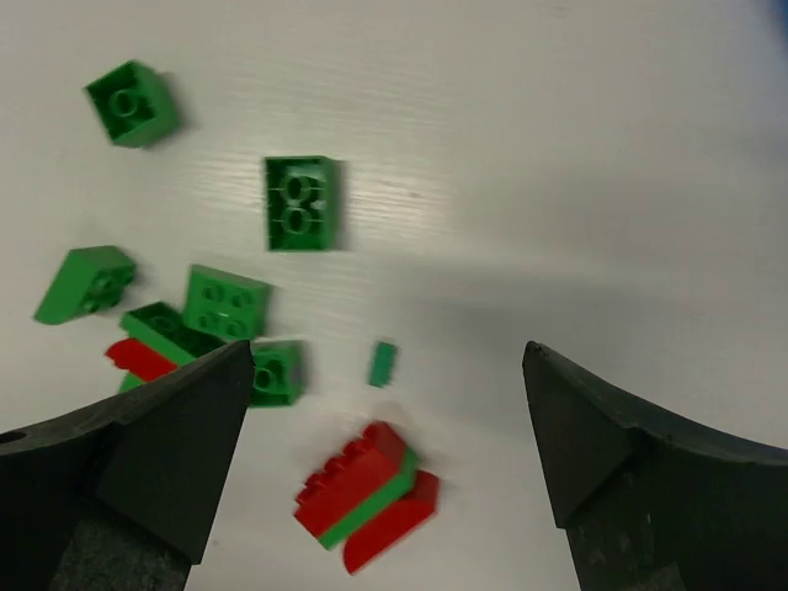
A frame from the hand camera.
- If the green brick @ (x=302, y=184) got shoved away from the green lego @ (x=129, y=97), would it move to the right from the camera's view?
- yes
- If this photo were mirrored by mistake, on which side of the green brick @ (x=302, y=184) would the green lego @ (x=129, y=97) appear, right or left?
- right
